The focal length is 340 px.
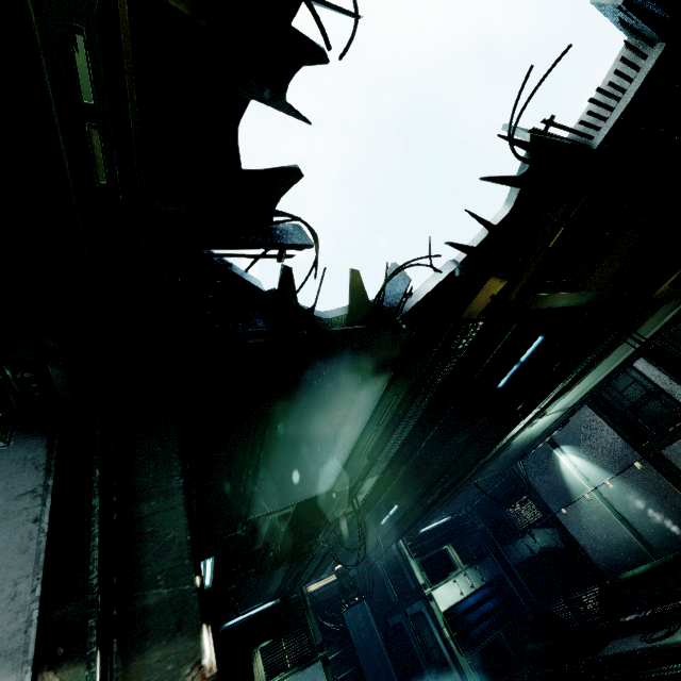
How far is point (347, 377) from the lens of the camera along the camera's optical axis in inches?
134

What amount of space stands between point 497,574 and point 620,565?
4.28 m

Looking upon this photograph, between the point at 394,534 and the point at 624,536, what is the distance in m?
6.54

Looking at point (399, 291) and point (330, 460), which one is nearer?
point (399, 291)

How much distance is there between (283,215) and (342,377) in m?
1.78

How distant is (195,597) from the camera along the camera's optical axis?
1.23m

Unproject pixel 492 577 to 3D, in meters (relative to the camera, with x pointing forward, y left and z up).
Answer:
(12.09, -5.38, -8.40)

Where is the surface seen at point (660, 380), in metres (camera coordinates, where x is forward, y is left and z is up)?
(8.07, -7.58, -0.95)

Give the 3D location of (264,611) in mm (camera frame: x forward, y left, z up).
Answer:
(9789, 2187, -7785)

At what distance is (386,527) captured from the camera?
1185 cm

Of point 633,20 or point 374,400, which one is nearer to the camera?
point 633,20

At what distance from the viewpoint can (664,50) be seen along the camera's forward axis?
2.22 m

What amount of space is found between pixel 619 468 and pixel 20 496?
11.8 m

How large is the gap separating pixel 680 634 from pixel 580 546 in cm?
328

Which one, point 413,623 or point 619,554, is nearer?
point 619,554

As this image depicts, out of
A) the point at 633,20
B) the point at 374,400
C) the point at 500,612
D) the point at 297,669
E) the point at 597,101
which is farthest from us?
the point at 500,612

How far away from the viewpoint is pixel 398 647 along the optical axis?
12867 millimetres

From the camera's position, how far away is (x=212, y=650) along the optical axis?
1.14m

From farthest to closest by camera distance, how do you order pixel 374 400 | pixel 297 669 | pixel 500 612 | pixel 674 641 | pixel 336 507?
pixel 500 612, pixel 297 669, pixel 674 641, pixel 336 507, pixel 374 400

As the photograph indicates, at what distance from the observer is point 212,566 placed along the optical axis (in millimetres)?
5633

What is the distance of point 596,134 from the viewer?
2578 millimetres

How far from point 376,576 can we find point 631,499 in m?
9.53

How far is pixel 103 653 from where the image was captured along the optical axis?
3.50 feet
